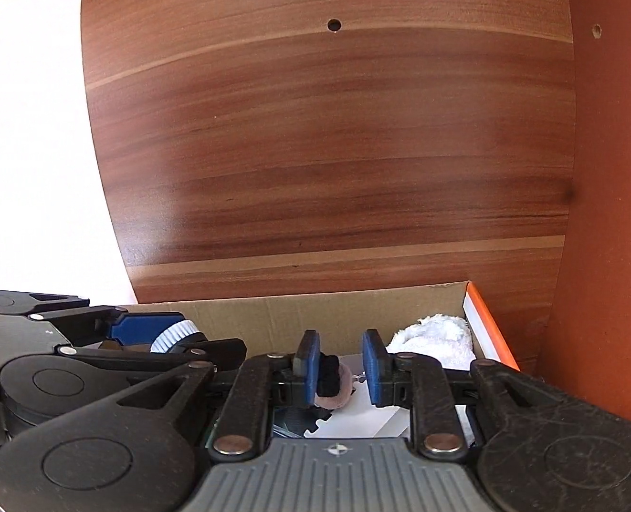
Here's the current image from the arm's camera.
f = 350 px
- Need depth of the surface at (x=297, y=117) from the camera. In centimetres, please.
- Roughly 18.3 cm from the viewpoint.
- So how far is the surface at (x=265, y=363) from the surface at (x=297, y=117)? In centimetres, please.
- approx 13.9 cm
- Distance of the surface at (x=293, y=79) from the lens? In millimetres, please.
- About 174 mm from the camera.
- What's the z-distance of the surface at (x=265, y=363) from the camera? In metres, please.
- I'd estimate 0.090 m.
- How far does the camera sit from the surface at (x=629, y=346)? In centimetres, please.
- I'd say 12.8 cm.
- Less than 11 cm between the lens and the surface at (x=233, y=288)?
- no
